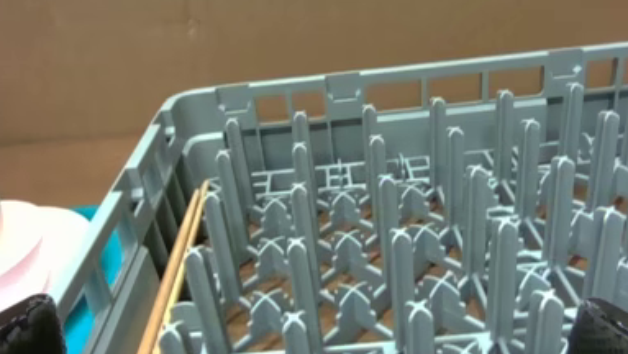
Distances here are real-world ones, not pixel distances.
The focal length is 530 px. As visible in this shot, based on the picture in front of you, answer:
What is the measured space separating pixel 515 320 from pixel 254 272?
0.173m

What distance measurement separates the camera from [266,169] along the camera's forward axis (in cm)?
48.5

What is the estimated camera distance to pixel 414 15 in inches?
22.38

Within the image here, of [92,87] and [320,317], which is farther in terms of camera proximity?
[92,87]

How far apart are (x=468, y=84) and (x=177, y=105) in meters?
0.289

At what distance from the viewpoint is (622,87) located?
446 mm

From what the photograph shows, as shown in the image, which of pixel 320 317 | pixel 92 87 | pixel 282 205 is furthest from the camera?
pixel 92 87

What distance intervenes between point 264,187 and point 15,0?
1.173 ft

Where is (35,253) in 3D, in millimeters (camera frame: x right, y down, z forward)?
(-187, 51, 362)

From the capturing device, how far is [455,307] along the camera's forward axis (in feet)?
1.018

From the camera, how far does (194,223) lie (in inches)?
16.29

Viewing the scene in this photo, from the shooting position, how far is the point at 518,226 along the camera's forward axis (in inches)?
14.97

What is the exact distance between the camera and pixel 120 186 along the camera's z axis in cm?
32.5

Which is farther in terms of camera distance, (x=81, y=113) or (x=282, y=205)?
(x=81, y=113)

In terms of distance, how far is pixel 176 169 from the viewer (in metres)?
0.429

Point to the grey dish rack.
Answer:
(482, 246)

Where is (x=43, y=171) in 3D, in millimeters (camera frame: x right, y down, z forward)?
(-299, -7, 587)

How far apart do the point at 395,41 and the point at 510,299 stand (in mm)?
366
